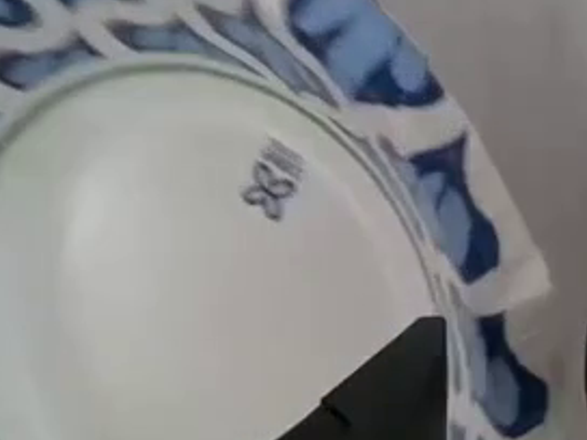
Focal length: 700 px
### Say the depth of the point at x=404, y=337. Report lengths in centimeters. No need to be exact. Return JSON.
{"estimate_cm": 10}

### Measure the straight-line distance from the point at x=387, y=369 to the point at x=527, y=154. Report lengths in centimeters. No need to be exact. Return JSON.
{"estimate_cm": 9}

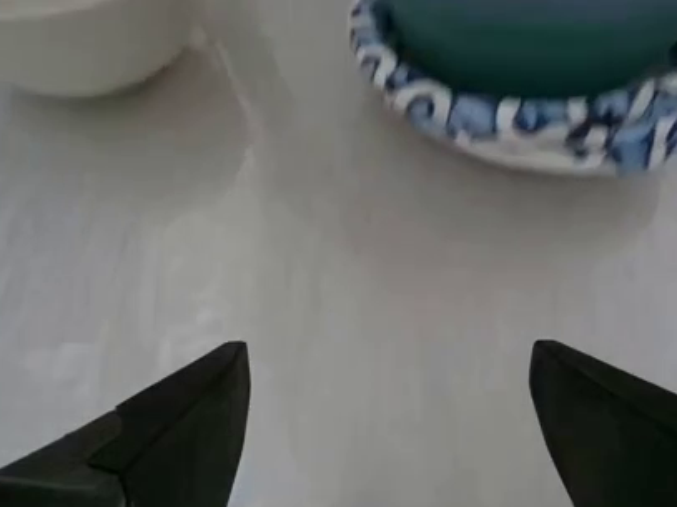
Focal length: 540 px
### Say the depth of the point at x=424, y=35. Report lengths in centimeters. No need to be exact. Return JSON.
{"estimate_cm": 25}

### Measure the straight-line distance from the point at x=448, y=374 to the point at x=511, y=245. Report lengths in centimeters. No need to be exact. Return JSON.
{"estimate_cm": 7}

